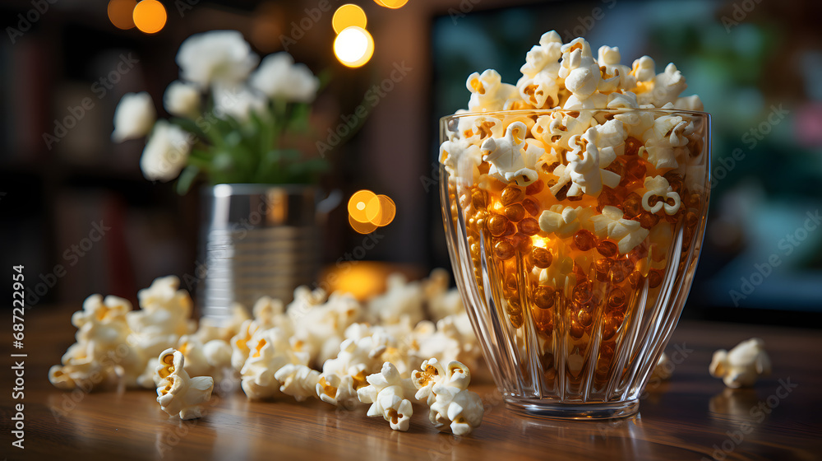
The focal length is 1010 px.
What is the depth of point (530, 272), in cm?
45.2
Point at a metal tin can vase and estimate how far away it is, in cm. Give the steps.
Position in the image: (257, 244)
Edges: (201, 314), (308, 186)
Size in the image = √((308 − 201)² + (314 − 186)²) = 167 px
True size ≈ 11.6 cm
Distance = focal length × true size ÷ size in the image = 1010 × 11.6 ÷ 167 = 70.2 cm
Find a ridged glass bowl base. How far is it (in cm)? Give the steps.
Position in the image: (571, 409)
Edges: (507, 406), (637, 411)
Size in the image = √((637 − 507)² + (411 − 406)²) = 130 px
True size ≈ 6.0 cm
Distance = focal length × true size ÷ size in the image = 1010 × 6.0 ÷ 130 = 46.6 cm
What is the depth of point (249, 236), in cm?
69.8
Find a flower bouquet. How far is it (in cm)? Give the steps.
Position in the image: (225, 116)
Edges: (115, 126), (309, 109)
Size in the image = √((309 − 115)² + (126 − 109)²) = 195 px
True size ≈ 14.4 cm
Distance = focal length × true size ÷ size in the image = 1010 × 14.4 ÷ 195 = 74.6 cm
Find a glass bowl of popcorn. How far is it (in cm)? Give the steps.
Position in the image: (574, 223)
Edges: (568, 417), (581, 39)
Size in the image = √((581 − 568)² + (417 − 39)²) = 378 px
True size ≈ 17.0 cm
Distance = focal length × true size ÷ size in the image = 1010 × 17.0 ÷ 378 = 45.4 cm
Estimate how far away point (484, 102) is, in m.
0.467
